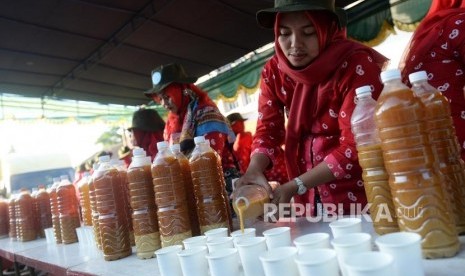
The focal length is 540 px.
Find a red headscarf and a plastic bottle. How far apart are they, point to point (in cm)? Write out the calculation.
Red headscarf: at (314, 77), depth ≈ 145.5 cm
Plastic bottle: at (413, 169), depth ≈ 97.8 cm
Offset across the image ≈ 24.5 cm
Depth offset = 145.5 - 97.8 = 47.7 cm
Straight-line distance = √(offset across the image² + depth offset²) = √(24.5² + 47.7²) = 53.6 cm
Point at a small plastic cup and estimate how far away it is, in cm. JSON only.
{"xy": [312, 242], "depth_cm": 98.9}
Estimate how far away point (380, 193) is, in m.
1.098
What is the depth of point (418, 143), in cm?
97.8
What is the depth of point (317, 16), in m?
1.439
